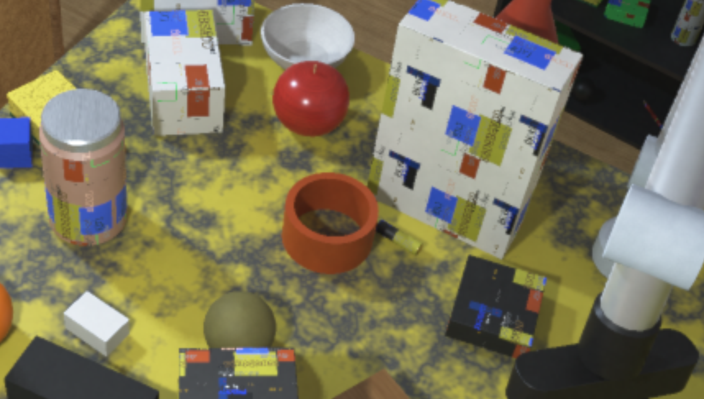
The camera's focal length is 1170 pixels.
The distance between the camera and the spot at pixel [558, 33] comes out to 2706 millimeters.
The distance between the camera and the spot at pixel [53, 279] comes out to 1115 millimeters.
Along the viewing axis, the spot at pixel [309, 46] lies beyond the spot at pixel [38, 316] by 289 millimeters.
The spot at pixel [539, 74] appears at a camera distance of 1035 millimeters.
